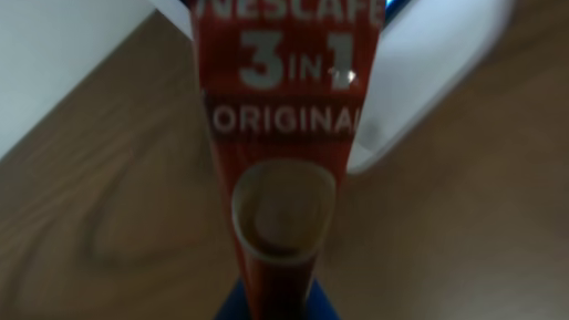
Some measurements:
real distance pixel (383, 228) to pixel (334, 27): 0.149 metres.
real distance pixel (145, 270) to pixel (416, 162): 0.175 metres.
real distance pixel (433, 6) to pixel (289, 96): 0.091 metres.
